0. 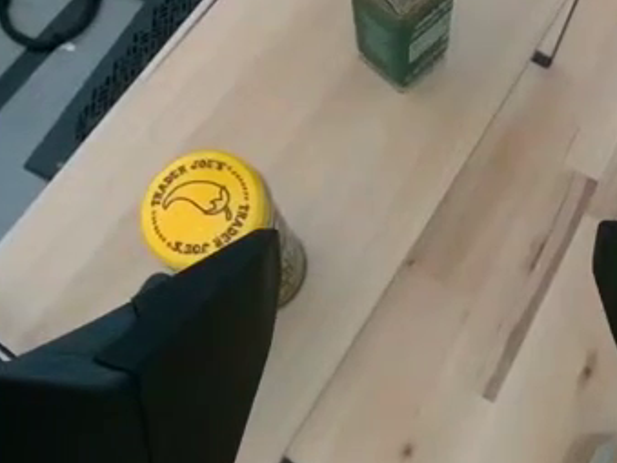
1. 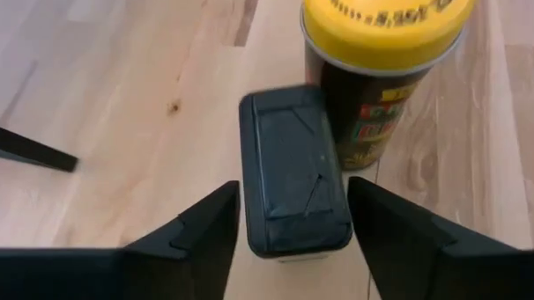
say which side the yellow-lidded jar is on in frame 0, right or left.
left

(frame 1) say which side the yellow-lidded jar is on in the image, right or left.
right

